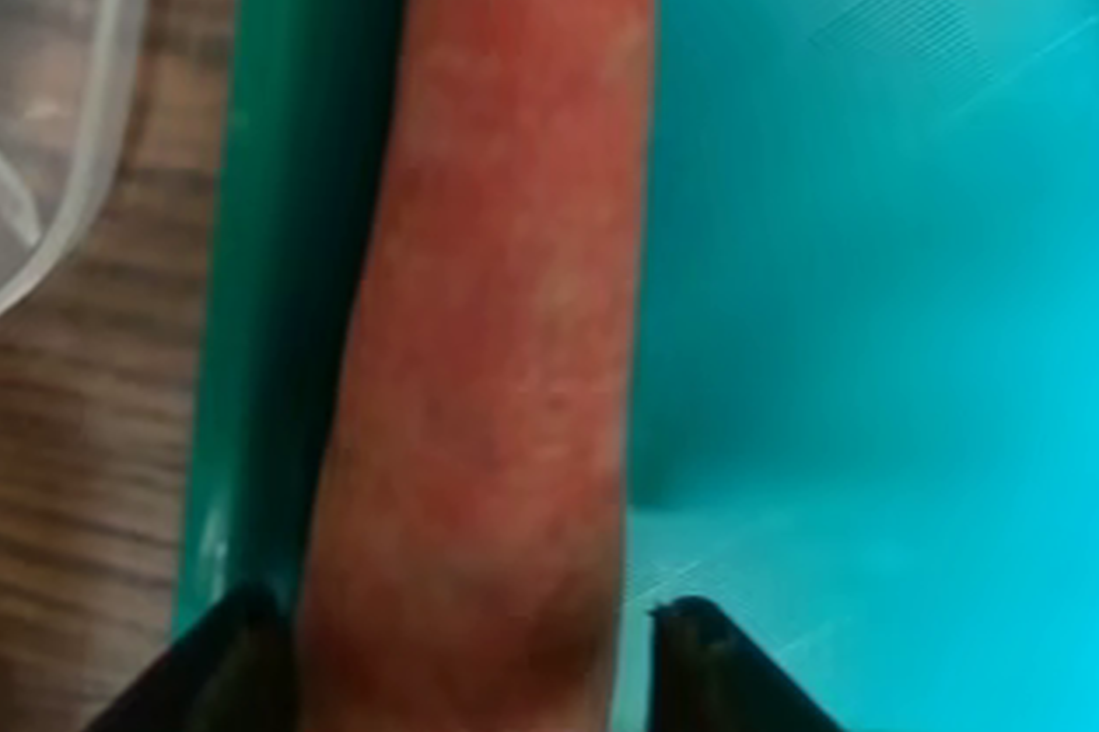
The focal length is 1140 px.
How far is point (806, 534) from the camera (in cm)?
11.0
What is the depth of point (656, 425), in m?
0.108
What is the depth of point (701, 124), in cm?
10.0
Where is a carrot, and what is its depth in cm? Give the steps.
Position in the image: (460, 593)
Edges: (377, 229), (638, 253)
Apparent span = √((638 - 377)² + (253 - 229)²) = 262 px
Real span ≈ 2.0 cm
Distance = focal length · real span / apparent span = 1140 · 2.0 / 262 = 8.7 cm
